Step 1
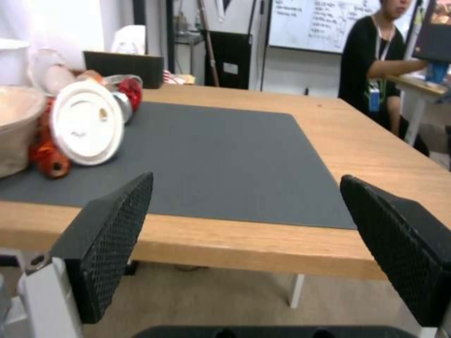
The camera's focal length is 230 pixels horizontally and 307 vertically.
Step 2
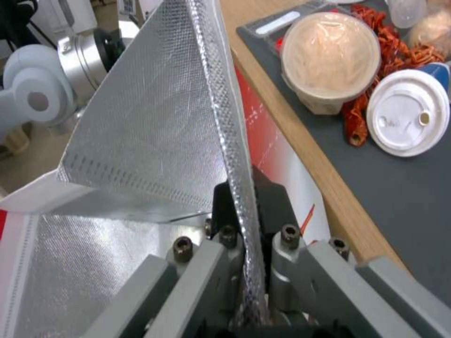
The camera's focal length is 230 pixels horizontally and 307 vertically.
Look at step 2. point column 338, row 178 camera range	309 millimetres
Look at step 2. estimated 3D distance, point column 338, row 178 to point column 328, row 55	200 millimetres
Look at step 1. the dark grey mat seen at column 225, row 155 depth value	377 millimetres
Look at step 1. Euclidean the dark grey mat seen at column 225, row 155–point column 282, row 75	2624 millimetres
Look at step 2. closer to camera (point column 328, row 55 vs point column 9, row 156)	Point column 328, row 55
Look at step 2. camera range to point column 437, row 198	278 millimetres
